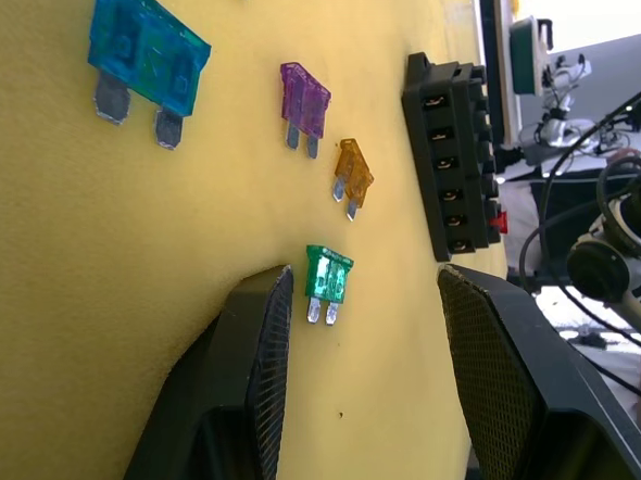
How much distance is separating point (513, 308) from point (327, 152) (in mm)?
76

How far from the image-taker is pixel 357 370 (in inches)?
5.33

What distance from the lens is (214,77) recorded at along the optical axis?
3.42 inches

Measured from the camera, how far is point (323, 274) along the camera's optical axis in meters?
0.11

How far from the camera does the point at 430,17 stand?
0.27m

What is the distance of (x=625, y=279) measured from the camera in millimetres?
394

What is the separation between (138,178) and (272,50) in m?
0.06

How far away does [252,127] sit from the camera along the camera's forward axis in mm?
97

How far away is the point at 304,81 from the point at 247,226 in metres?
0.04

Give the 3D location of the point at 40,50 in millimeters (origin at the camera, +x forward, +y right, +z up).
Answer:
(58, -38, 26)

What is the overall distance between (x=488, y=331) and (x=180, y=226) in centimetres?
5.6

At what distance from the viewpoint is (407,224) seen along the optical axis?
19.6 cm

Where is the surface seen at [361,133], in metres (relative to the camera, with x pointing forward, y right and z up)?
(0.154, 0.014, 0.038)

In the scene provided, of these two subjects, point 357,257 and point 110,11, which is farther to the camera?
point 357,257

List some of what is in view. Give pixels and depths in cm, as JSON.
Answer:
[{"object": "orange fuse", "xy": [352, 171], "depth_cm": 13.7}, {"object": "purple fuse", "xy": [303, 100], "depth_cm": 11.2}, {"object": "blue fuse", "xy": [146, 53], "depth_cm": 6.8}, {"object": "green fuse", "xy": [328, 277], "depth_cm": 11.5}]

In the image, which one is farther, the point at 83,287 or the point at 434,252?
the point at 434,252

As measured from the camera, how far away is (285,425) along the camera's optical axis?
3.84 inches

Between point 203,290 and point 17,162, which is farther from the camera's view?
point 203,290
